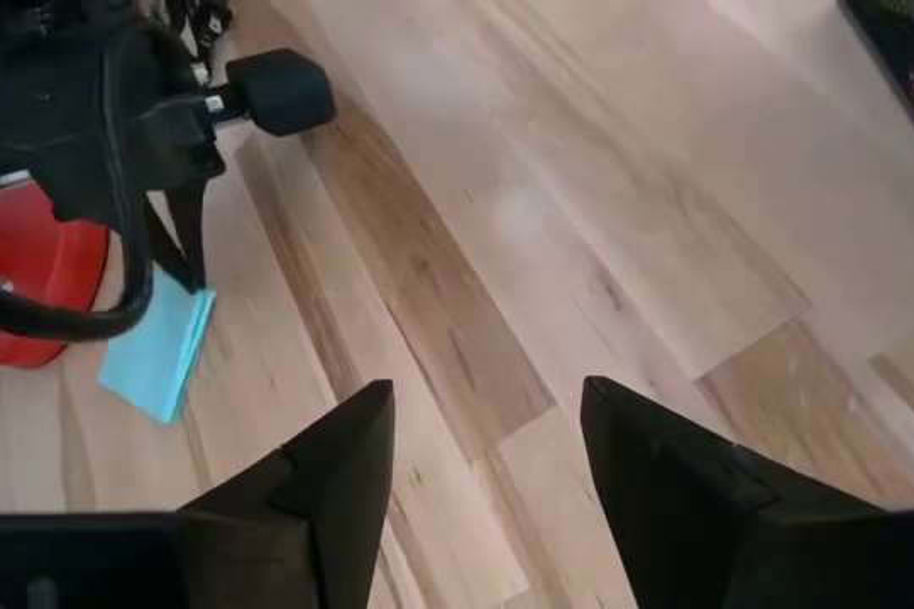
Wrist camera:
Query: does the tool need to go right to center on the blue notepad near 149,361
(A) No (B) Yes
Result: A
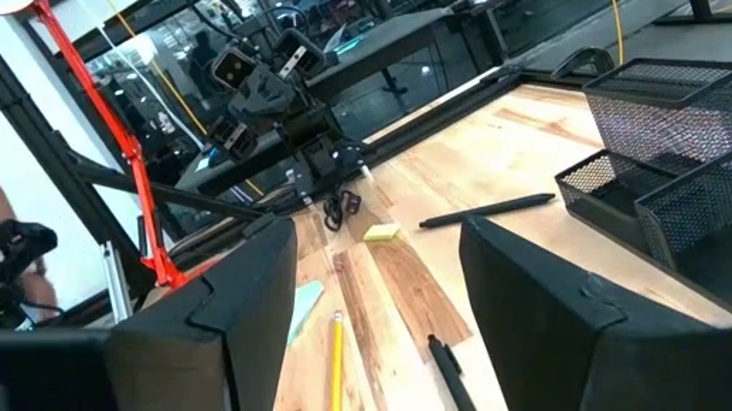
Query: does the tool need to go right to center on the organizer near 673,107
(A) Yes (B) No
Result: A
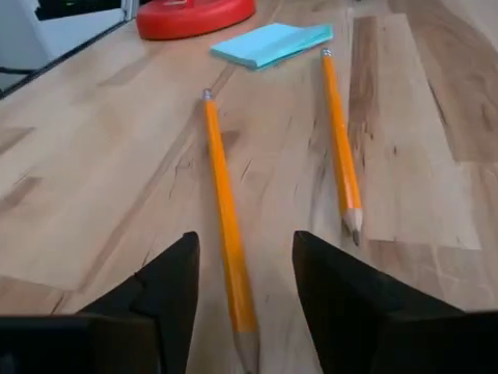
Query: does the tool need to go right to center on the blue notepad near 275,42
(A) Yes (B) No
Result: A
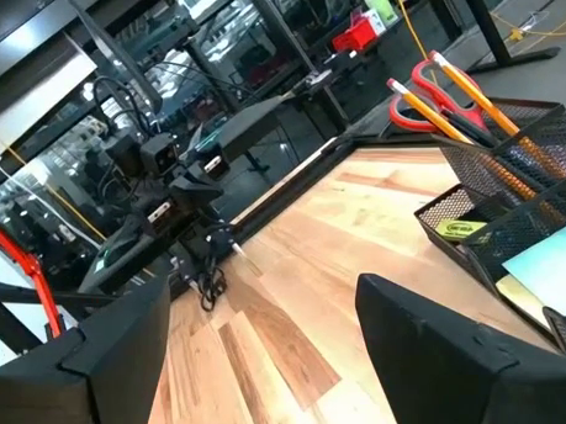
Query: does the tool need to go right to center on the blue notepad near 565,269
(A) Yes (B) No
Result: A
